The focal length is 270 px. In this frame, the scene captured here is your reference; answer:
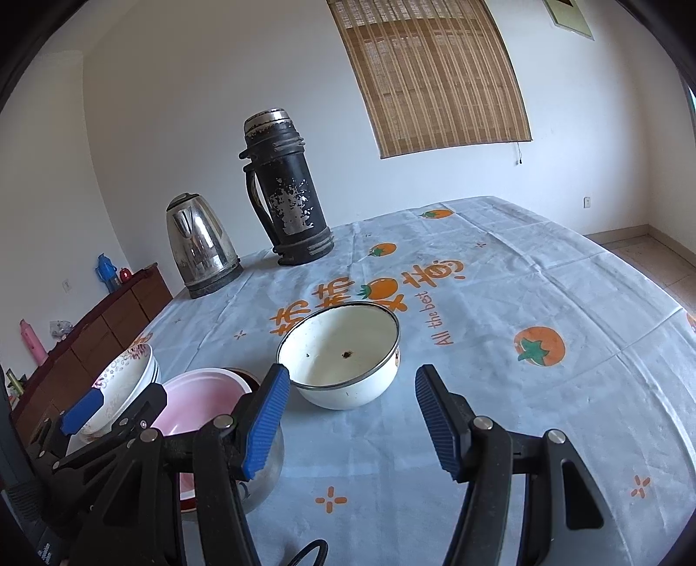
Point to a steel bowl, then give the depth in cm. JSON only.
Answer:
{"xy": [268, 475], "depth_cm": 12.9}

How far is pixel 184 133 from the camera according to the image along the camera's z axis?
1.43m

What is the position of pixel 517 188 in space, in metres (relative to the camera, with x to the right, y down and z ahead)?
(1.219, -0.813, 1.559)

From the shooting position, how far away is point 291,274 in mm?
506

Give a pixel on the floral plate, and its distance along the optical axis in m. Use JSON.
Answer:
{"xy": [126, 377], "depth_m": 0.287}

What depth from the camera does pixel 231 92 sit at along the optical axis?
129.9 cm

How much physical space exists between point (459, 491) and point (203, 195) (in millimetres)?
2159

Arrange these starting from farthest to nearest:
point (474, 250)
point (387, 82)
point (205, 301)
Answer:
point (387, 82) > point (205, 301) > point (474, 250)

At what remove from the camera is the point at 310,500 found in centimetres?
14.3

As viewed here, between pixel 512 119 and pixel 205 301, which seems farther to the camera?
pixel 512 119

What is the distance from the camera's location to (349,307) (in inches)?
10.11

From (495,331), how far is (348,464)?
7.11 inches

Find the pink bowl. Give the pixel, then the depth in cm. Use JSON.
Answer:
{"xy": [196, 401], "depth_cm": 18.7}

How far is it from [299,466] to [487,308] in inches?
9.47

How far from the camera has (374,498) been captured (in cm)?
13.5

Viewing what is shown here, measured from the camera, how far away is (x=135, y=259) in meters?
1.98

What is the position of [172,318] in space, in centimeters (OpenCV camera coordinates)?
(-40.6, 4.1, 50.9)

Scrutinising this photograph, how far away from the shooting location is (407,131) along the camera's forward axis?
1482mm

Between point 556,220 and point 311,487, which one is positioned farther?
point 556,220

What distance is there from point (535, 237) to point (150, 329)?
2.681 ft

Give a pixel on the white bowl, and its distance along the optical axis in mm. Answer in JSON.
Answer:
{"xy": [344, 355], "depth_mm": 267}
